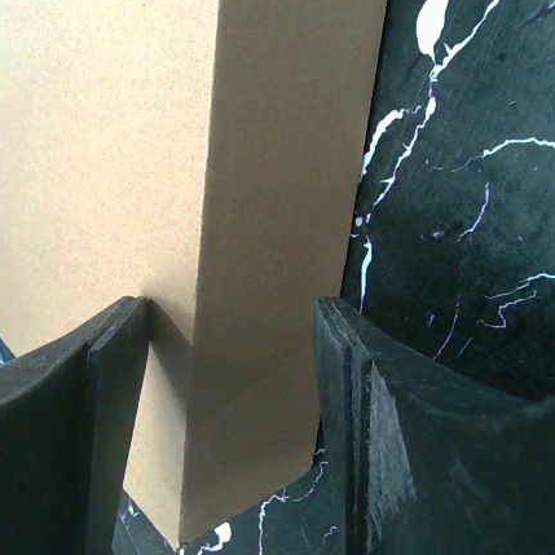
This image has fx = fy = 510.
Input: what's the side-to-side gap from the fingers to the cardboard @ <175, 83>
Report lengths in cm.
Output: 1.2 centimeters to the left
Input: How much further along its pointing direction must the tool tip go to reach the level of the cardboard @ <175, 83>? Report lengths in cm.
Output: 2.8 centimeters
